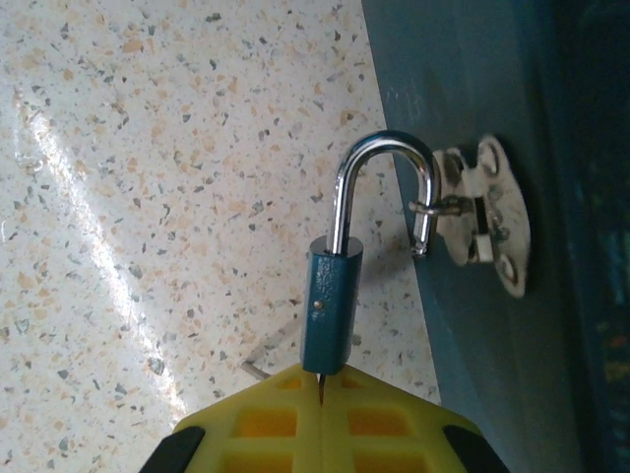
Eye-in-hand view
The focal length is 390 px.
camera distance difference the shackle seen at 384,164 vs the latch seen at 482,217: 5.3 cm
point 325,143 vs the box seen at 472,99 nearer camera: the box seen at 472,99
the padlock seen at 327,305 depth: 7.4 cm
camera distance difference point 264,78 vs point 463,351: 2.1 cm
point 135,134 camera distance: 11.1 cm
